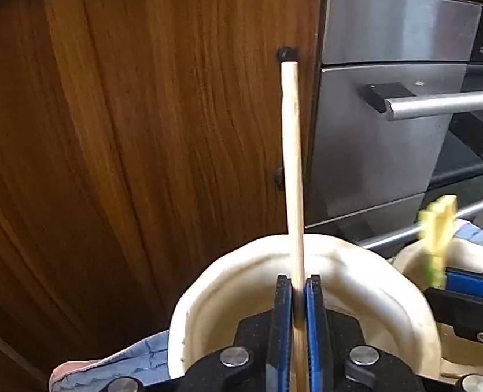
<question>Is the gap between the camera and the spot at (174,157) smaller than 51 centimeters?</question>
<answer>Yep</answer>
<question>How much distance separates the camera from the spot at (376,132)?</question>
<answer>About 37.4 centimeters.</answer>
<question>Depth to the spot at (42,5), please.</question>
<answer>I'd say 19.8 centimeters.</answer>
<question>The spot at (89,218) — depth?</question>
<answer>Somewhere near 33.4 centimeters.</answer>
<question>Could you work out the distance between the spot at (406,326) and the spot at (89,218)?</question>
<answer>The distance is about 30.9 centimeters.</answer>
<question>which of the spot at (406,326) and the spot at (95,56) does the camera see from farther away</question>
<answer>The spot at (95,56) lies farther out.</answer>
<question>Quick one: depth of the spot at (82,224)?</question>
<answer>Estimated at 33.6 centimeters.</answer>
